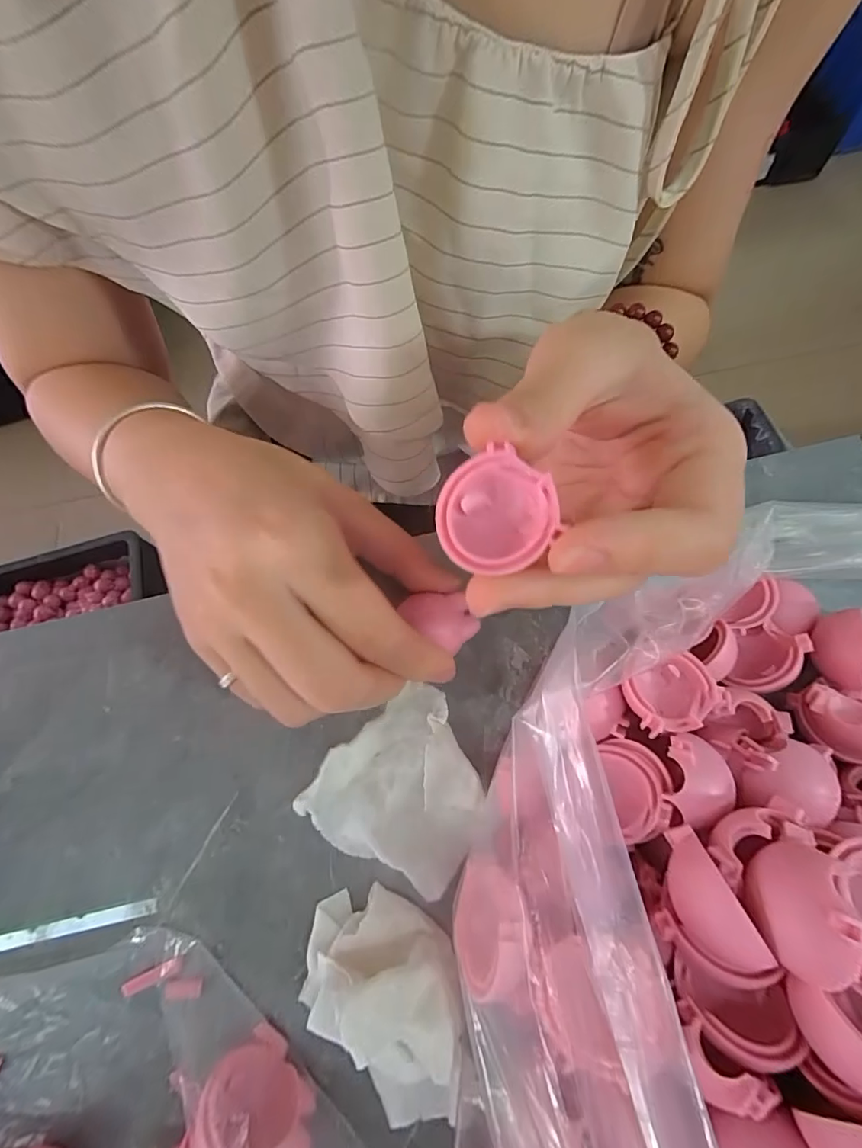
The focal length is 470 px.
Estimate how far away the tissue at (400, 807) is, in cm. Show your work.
Endpoints: (443, 692), (332, 846)
Real span ≈ 7.0 cm
Span in the image = √((443 − 332)² + (846 − 692)²) = 190 px
Distance from the camera = focal length × real span ÷ span in the image = 470 × 7.0 ÷ 190 = 17.3 cm
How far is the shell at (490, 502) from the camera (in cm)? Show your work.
Endpoints: (495, 445), (495, 576)
Real span ≈ 3.2 cm
Span in the image = 576 − 445 = 131 px
Distance from the camera = focal length × real span ÷ span in the image = 470 × 3.2 ÷ 131 = 11.5 cm
